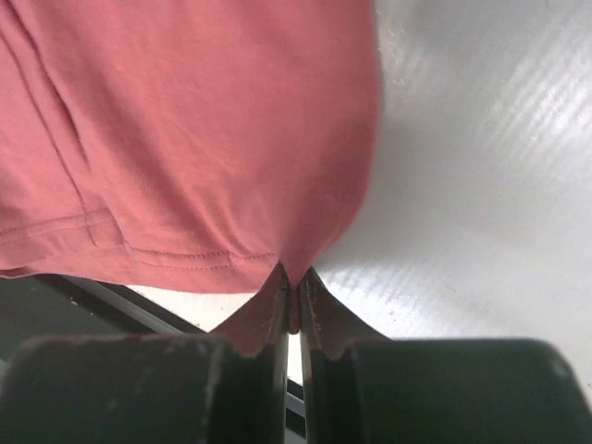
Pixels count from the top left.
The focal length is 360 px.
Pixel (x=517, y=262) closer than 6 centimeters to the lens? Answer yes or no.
No.

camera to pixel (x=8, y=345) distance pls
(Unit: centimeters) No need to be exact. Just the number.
30

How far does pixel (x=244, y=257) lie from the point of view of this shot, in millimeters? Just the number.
154

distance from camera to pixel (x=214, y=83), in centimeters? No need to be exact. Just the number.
12

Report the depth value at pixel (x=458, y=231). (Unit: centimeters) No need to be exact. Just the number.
12

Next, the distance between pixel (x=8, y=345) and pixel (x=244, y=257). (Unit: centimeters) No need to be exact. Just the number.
27

